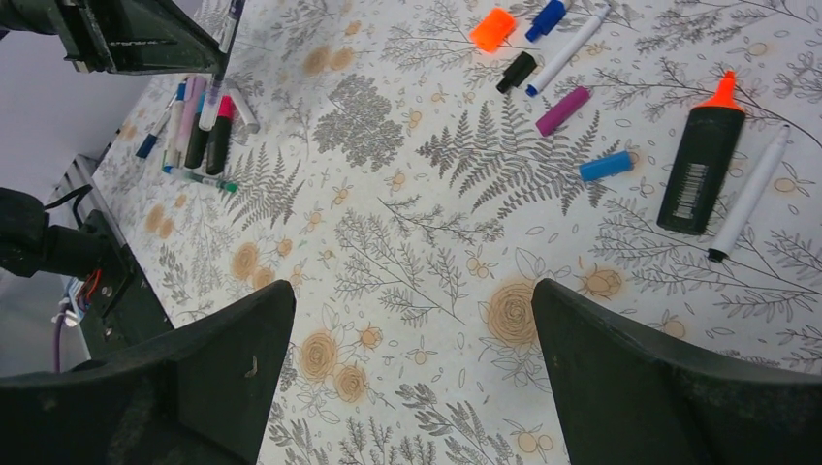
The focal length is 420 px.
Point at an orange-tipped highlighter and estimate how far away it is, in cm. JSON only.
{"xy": [717, 115], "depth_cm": 23.5}
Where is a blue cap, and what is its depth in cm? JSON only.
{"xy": [615, 164], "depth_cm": 26.5}
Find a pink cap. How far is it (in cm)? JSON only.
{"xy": [578, 97], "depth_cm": 29.1}
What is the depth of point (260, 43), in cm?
55.2
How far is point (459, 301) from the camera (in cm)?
29.9
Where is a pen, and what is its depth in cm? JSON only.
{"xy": [726, 237], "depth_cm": 22.3}
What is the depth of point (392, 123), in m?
0.39
